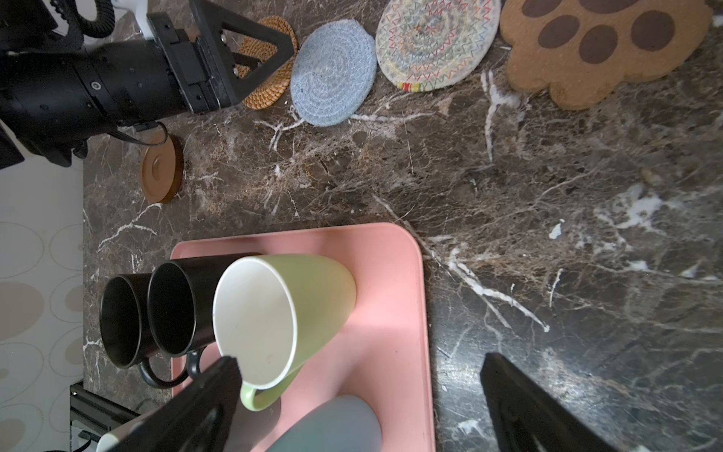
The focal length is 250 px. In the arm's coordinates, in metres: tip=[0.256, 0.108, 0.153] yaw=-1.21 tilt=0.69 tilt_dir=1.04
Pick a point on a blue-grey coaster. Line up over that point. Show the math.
Blue-grey coaster: pixel (335, 66)
Spot straight below the gripper: (434, 294)
Gap right in the picture: about -0.096 m
Gap up in the picture: about 0.217 m
Picture right, in the arm's axes = (cos(yaw), sin(yaw)) = (cos(-1.21), sin(-1.21)) = (0.353, -0.936)
Picture up, in the arm's axes = (-sin(yaw), cos(yaw)) = (0.936, 0.353)
Move = gap right * picture right + gap up * picture up = -0.096 * (0.353, -0.936) + 0.217 * (0.936, 0.353) = (0.169, 0.166) m
Target = tip + move = (0.256, 0.108) + (0.169, 0.166) = (0.425, 0.274) m
Length of the move = sqrt(0.169^2 + 0.166^2) = 0.237 m
Lined up before moving (within 0.02 m)? 0.237 >= 0.02, so no
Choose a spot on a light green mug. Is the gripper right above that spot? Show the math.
Light green mug: pixel (290, 284)
Spot straight below the gripper: (434, 294)
Gap right in the picture: about -0.070 m
Gap up in the picture: about 0.019 m
Picture right, in the arm's axes = (cos(yaw), sin(yaw)) = (cos(-1.21), sin(-1.21)) = (0.353, -0.936)
Picture up, in the arm's axes = (-sin(yaw), cos(yaw)) = (0.936, 0.353)
Move = gap right * picture right + gap up * picture up = -0.070 * (0.353, -0.936) + 0.019 * (0.936, 0.353) = (-0.007, 0.072) m
Target = tip + move = (0.256, 0.108) + (-0.007, 0.072) = (0.249, 0.180) m
Length of the move = sqrt((-0.007)^2 + 0.072^2) = 0.072 m
Lined up (within 0.02 m)? 0.072 >= 0.02, so no
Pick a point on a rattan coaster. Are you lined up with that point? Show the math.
Rattan coaster: pixel (262, 99)
Spot straight below the gripper: (434, 294)
Gap right in the picture: about -0.204 m
Gap up in the picture: about 0.211 m
Picture right, in the arm's axes = (cos(yaw), sin(yaw)) = (cos(-1.21), sin(-1.21)) = (0.353, -0.936)
Picture up, in the arm's axes = (-sin(yaw), cos(yaw)) = (0.936, 0.353)
Move = gap right * picture right + gap up * picture up = -0.204 * (0.353, -0.936) + 0.211 * (0.936, 0.353) = (0.125, 0.265) m
Target = tip + move = (0.256, 0.108) + (0.125, 0.265) = (0.381, 0.373) m
Length of the move = sqrt(0.125^2 + 0.265^2) = 0.293 m
Lined up (within 0.02 m)? 0.293 >= 0.02, so no
